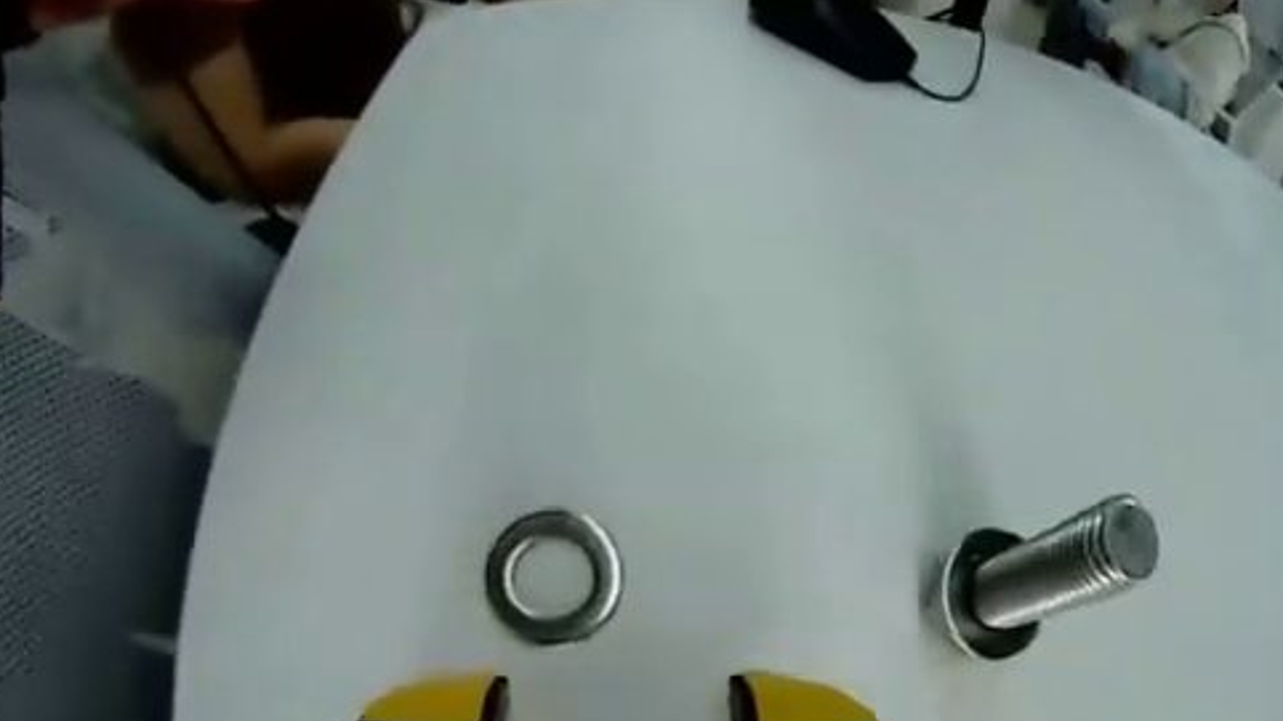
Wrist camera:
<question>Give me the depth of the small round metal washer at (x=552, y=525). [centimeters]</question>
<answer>~15.0 cm</answer>
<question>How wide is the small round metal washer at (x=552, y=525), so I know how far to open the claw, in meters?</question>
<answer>~0.036 m</answer>
